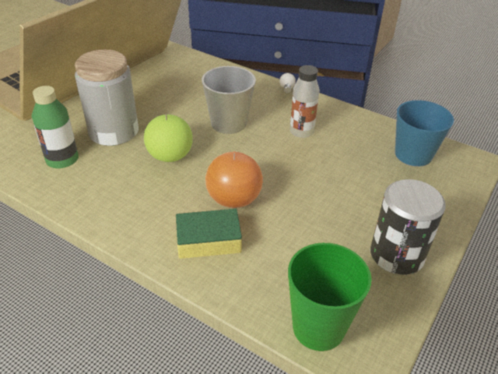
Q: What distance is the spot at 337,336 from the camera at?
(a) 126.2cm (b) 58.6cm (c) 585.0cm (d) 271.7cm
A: b
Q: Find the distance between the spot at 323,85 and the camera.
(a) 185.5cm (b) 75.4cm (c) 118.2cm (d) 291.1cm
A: a
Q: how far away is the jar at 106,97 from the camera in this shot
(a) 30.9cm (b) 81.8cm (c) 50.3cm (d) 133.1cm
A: b
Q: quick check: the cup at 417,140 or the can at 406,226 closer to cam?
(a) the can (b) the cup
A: a
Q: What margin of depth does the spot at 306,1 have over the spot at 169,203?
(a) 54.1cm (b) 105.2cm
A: b
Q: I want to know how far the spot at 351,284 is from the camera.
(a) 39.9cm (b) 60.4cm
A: b
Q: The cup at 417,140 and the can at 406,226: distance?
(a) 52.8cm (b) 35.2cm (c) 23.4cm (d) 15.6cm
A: c
